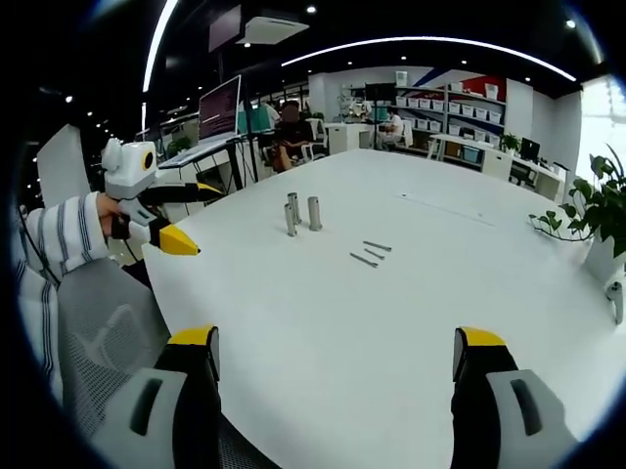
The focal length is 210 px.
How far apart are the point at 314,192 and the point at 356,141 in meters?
3.33

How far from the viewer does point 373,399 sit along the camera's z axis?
0.15m

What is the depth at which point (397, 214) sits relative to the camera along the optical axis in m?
0.45

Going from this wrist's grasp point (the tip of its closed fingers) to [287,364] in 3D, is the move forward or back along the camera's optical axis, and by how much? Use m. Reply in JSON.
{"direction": "forward", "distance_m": 0.062}

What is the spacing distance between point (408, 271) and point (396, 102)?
570.2 centimetres

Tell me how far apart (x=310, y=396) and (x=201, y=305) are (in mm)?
202

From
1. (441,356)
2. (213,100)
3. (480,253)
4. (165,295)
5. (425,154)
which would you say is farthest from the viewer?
(425,154)

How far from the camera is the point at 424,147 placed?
444.7cm

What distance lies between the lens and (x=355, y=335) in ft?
0.71

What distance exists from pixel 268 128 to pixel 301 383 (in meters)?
1.97

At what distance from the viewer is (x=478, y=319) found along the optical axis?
20.4 centimetres

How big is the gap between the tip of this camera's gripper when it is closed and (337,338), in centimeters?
10.1

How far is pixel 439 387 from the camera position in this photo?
0.15 meters

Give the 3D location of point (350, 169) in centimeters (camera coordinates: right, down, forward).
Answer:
(9.2, -26.6, 75.9)

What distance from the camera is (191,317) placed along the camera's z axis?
234 mm

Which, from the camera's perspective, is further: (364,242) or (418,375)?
(364,242)

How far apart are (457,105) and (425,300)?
17.704 ft

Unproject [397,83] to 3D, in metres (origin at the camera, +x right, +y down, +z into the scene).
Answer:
(1.839, -4.033, 4.009)

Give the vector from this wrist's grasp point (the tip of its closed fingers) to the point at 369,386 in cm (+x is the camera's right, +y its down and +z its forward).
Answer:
(3.8, 8.3, 3.7)

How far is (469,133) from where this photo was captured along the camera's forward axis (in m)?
3.57

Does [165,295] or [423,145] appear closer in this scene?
[165,295]

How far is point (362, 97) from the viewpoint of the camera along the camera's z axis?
4.60 m

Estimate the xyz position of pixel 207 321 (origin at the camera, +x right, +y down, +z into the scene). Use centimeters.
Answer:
(-16.1, 11.3, 23.0)

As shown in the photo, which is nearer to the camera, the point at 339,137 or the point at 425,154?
the point at 339,137

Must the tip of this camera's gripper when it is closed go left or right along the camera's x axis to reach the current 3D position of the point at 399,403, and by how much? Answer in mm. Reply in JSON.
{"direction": "right", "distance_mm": 66}

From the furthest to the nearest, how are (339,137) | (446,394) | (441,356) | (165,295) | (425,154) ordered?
(425,154)
(339,137)
(165,295)
(441,356)
(446,394)

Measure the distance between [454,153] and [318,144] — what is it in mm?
3275
